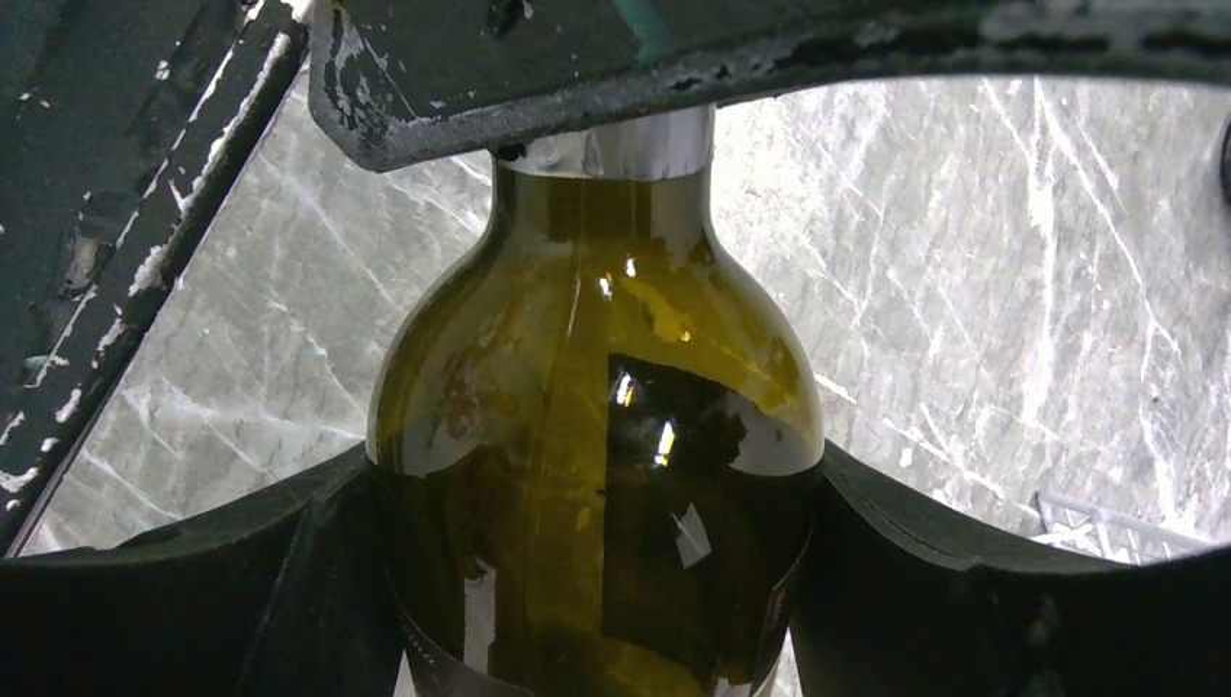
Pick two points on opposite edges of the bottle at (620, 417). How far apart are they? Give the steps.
Actual span ≈ 6.8 cm
Opposite edges: (370, 455), (813, 388)
Apparent span = √((813 − 370)² + (455 − 388)²) = 448 px
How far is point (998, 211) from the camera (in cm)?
25.9
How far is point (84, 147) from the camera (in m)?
0.15
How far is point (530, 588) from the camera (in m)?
0.08
